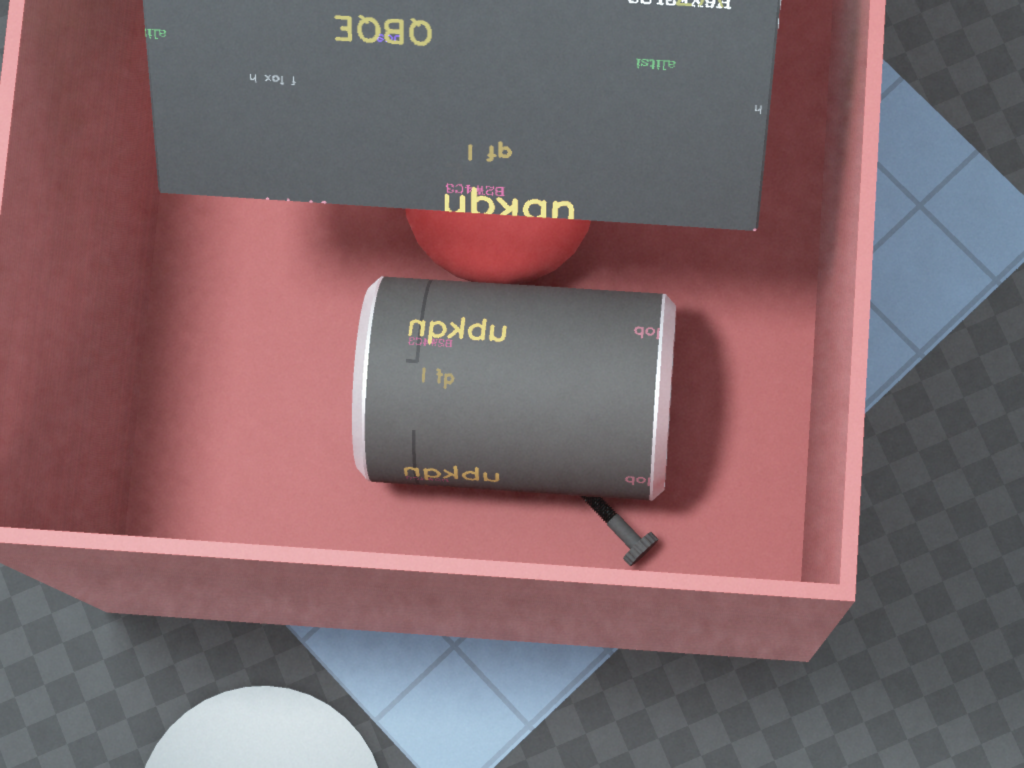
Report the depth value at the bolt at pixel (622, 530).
94.0 cm
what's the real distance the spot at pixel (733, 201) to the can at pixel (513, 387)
13.5 cm
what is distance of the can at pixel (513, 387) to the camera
88.8 cm
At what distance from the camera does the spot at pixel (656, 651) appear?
94.5 cm
